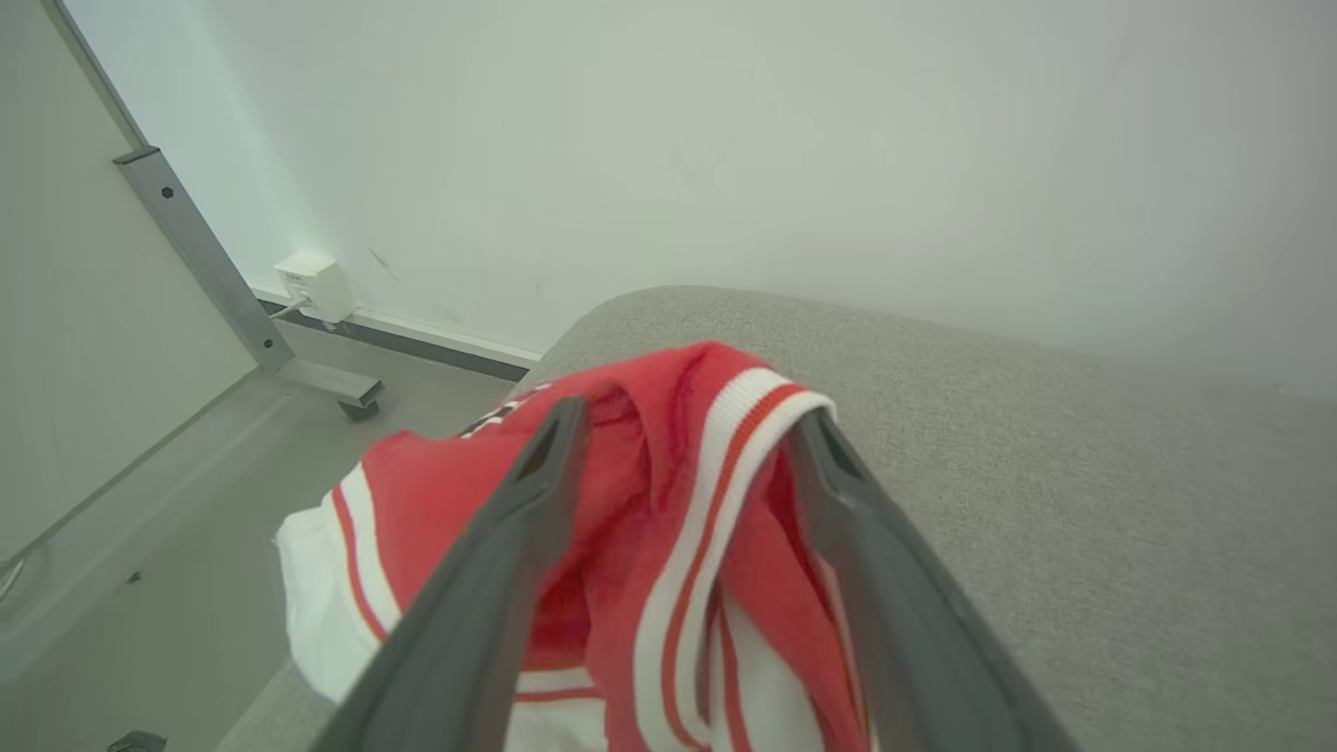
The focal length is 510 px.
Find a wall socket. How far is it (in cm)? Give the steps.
Position in the image: (309, 285)
Edges: (301, 251), (332, 324)
Size in pixels = √((332 − 301)² + (324 − 251)²) = 79 px
Physical size ≈ 11.0 cm
Distance from the camera = focal length × physical size / size in pixels = 510 × 11.0 / 79 = 71.0 cm
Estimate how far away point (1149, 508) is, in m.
0.19
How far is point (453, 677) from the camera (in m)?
0.06
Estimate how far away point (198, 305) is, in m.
0.58
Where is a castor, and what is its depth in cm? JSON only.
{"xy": [359, 412], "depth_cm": 67.7}
